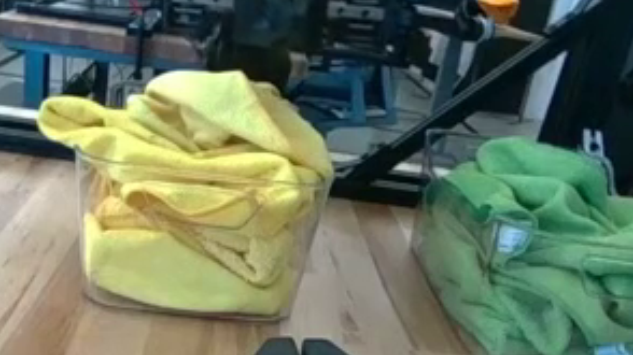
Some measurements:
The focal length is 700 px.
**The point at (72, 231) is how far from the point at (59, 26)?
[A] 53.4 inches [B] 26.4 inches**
A

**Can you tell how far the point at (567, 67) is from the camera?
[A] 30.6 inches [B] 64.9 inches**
A

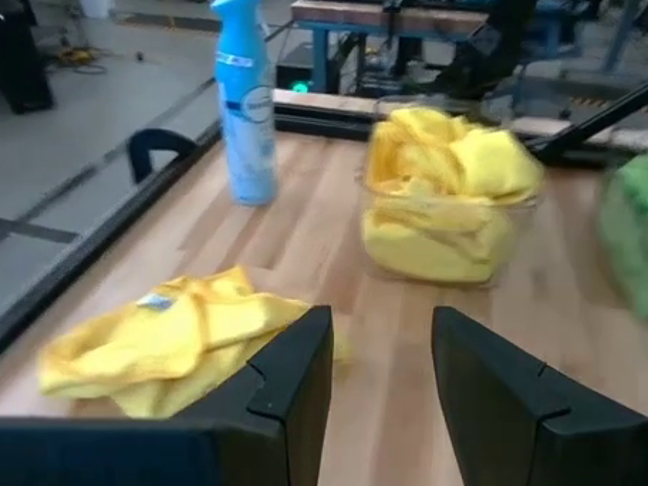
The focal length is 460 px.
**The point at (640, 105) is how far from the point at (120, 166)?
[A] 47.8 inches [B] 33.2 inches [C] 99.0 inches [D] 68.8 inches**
C

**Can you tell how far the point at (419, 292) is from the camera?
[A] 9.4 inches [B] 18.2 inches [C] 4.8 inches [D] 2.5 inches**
B

